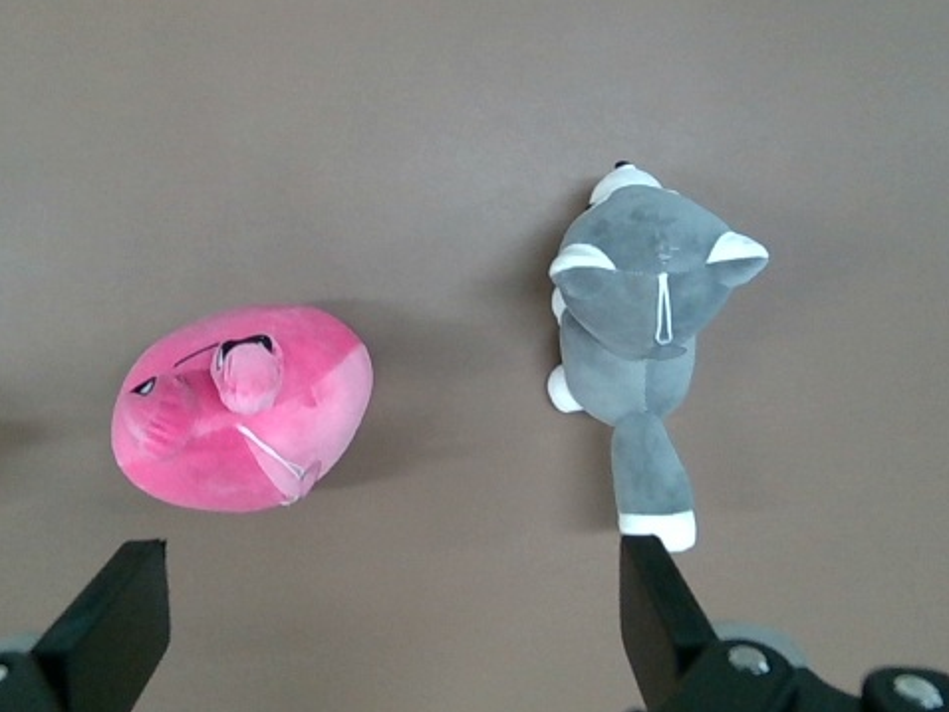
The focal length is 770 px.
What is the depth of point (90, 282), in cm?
63.6
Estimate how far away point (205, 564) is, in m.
0.647
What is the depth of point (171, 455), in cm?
45.6
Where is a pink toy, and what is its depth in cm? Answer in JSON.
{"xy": [239, 407], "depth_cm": 45.9}
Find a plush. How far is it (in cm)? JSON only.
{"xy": [646, 268], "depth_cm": 48.3}
